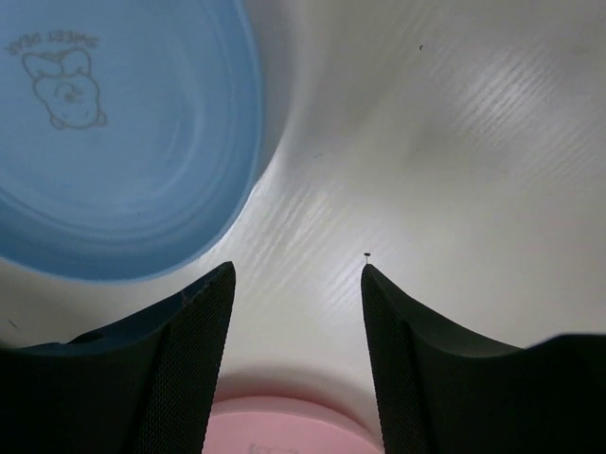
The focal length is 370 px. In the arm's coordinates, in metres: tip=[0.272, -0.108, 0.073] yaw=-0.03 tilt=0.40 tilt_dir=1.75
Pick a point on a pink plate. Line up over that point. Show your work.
Pink plate: at (247, 425)
Going straight down, the gripper lands at: (311, 209)
Error right in the picture ≈ -0.050 m
Error up in the picture ≈ -0.190 m
Picture right, in the arm's axes = (cos(yaw), sin(yaw)) = (cos(-0.03), sin(-0.03)) = (1.000, -0.030)
Picture up, in the arm's axes = (-sin(yaw), cos(yaw)) = (0.030, 1.000)
Move = error right × picture right + error up × picture up = -0.050 × (1.000, -0.030) + (-0.190) × (0.030, 1.000) = (-0.056, -0.189) m
Target = tip + move = (0.272, -0.108) + (-0.056, -0.189) = (0.216, -0.297) m
Length of the move = √((-0.056)² + (-0.189)²) = 0.197 m
Lined up before moving (within 0.02 m)? 0.197 ≥ 0.02, so no
